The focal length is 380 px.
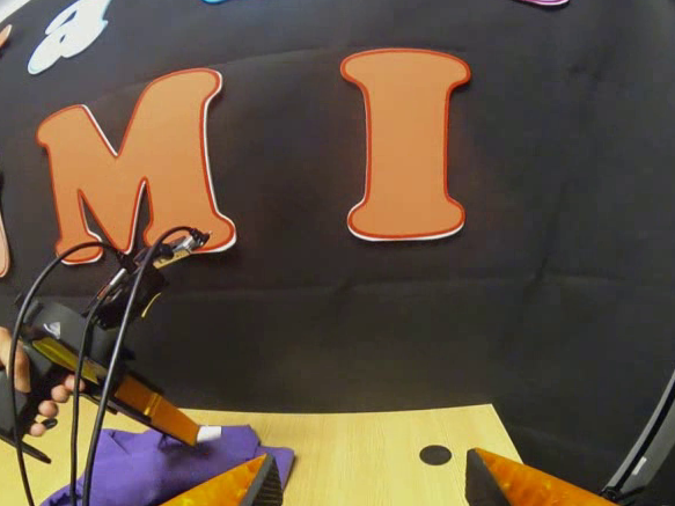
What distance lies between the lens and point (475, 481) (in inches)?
4.60

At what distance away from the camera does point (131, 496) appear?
0.383 metres

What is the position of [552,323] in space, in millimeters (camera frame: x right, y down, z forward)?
(369, 127, 551)

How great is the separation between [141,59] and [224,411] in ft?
2.458

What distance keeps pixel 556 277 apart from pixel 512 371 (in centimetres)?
21.9

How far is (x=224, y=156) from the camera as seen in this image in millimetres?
476

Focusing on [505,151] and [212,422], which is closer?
[505,151]

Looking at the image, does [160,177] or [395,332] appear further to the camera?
[395,332]

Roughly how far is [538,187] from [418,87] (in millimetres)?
235

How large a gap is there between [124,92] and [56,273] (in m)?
0.382

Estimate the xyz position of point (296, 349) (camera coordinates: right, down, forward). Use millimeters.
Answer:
(-69, 180, 599)

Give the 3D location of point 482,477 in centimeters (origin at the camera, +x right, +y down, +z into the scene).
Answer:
(5.5, 9.5, 10.9)

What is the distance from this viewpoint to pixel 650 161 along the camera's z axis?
440mm

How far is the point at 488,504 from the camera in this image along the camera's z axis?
0.314ft

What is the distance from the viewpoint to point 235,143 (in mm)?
471

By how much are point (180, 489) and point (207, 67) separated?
696 mm

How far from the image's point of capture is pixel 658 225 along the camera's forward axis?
46.7 cm

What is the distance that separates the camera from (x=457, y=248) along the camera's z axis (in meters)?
0.520

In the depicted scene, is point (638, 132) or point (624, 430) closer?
point (638, 132)

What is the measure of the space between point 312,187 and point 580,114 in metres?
0.422

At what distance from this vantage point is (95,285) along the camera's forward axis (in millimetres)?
552
